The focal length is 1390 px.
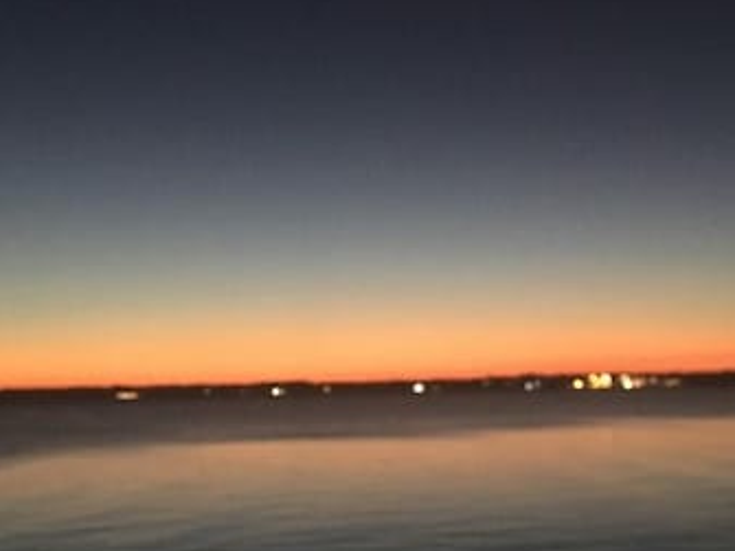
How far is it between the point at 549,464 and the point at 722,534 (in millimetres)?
32483

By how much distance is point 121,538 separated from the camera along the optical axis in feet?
129

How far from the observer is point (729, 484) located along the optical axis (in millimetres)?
50760

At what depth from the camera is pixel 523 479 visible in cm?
5725

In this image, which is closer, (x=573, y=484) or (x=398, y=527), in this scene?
(x=398, y=527)

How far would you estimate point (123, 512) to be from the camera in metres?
48.1

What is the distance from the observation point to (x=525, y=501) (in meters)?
46.8

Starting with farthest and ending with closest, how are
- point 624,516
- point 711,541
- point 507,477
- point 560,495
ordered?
point 507,477 > point 560,495 > point 624,516 > point 711,541

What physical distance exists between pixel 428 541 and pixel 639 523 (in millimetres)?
6096

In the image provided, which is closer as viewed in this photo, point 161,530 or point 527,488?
point 161,530

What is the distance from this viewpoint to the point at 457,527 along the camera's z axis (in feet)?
131

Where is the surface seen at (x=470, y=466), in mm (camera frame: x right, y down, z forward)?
(5139, 9536, 69093)

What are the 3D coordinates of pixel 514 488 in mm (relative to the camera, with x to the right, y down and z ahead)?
(5618, 8153, 52815)

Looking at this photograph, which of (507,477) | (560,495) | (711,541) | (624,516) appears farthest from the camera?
(507,477)

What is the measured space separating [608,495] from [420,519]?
27.1ft

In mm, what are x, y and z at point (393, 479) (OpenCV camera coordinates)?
(1169, 9102, 61924)

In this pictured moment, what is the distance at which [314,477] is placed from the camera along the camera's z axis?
65618 mm

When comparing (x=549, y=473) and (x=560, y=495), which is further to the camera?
(x=549, y=473)

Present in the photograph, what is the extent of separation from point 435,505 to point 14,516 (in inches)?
558

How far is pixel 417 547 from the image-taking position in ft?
117

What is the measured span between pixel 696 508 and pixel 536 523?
579 cm

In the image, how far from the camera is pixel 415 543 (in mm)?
36788

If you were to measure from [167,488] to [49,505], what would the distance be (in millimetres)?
9146
